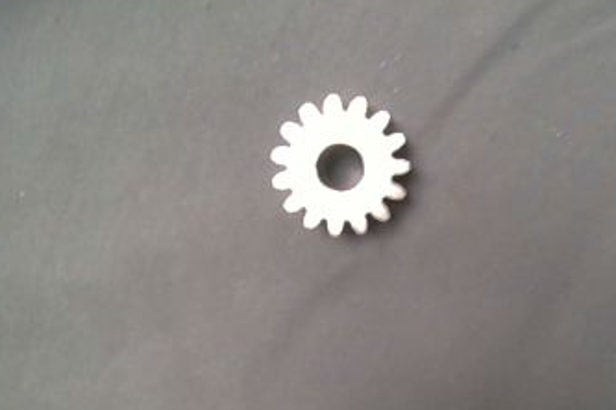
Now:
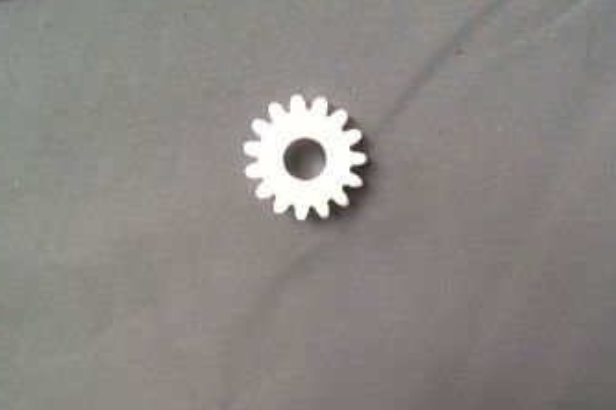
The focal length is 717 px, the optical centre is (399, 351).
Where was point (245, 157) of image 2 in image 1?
[272, 165]
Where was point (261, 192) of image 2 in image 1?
[290, 205]
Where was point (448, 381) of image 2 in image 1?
out of view
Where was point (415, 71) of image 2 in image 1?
[465, 68]
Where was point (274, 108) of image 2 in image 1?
[307, 109]
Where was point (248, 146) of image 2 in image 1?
[277, 153]
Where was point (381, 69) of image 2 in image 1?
[427, 66]
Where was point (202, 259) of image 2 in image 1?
[224, 278]
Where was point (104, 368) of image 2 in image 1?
[116, 396]
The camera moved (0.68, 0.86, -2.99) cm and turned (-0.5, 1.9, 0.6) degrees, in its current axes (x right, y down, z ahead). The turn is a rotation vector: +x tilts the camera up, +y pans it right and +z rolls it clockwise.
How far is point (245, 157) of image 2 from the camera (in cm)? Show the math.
Same point in image 1: (272, 165)
Lens distortion: small
With the camera's turn undone = (272, 165) rotated by (0.5, -1.9, -0.6) degrees = (245, 159)
Shift in y = 159 - 157 = 2 px, too small to triangulate
Depth by eye ≈ 26.6 cm
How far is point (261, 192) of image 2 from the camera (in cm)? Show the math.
Same point in image 1: (290, 205)
Lens distortion: small
With the camera's turn undone = (290, 205) rotated by (0.5, -1.9, -0.6) degrees = (264, 199)
Shift in y = 199 - 192 = 7 px, too small to triangulate
Depth by eye ≈ 24.7 cm
